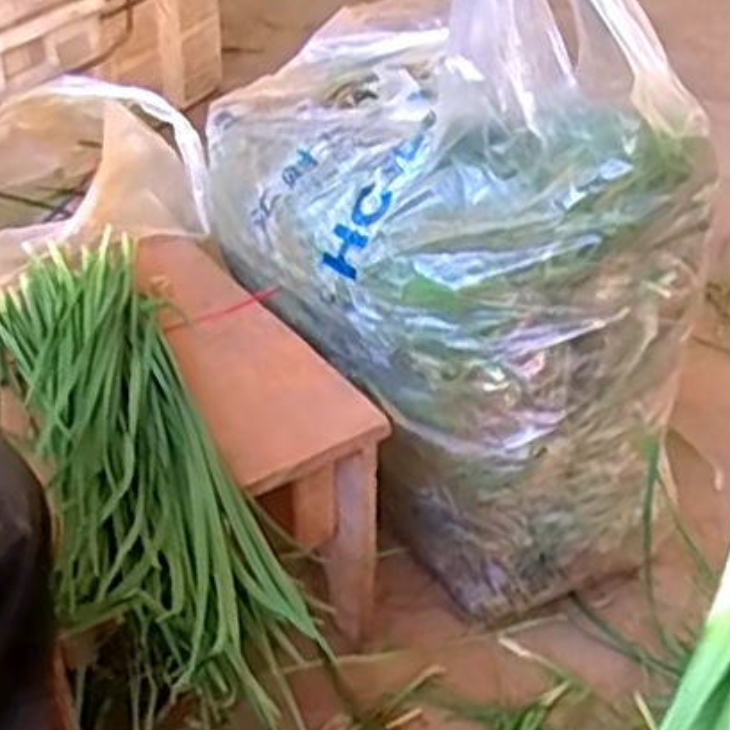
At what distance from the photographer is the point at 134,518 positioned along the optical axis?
70.1 centimetres

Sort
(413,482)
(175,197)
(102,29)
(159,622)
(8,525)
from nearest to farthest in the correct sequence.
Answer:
(8,525) < (159,622) < (413,482) < (175,197) < (102,29)

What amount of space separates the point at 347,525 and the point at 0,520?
428 mm

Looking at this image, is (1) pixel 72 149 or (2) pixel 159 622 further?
(1) pixel 72 149

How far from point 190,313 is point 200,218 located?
0.655 feet

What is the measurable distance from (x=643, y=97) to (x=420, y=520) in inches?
18.14

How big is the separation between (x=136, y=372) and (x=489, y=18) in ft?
1.27

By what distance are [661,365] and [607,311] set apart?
9.0 cm

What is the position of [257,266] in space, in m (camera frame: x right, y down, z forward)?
(-0.103, -0.094, 1.010)

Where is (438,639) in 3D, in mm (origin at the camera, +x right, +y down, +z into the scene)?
(71, 266, 1041)

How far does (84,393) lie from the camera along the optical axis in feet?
2.61

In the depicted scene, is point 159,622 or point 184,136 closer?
point 159,622

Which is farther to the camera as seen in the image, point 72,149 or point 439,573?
point 72,149

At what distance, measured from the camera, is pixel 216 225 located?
111.6cm

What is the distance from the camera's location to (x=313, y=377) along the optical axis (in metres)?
0.92

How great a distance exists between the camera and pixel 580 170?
78.0 cm

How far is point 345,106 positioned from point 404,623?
1.721 ft

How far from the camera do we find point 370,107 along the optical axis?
105.3 centimetres

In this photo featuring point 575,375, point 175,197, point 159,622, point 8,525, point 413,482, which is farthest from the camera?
point 175,197

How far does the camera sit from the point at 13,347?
0.92 m

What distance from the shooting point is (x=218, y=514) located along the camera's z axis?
0.77 metres

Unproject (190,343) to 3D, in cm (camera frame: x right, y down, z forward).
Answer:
(-16.1, -2.0, 96.9)

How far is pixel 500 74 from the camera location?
2.637 feet
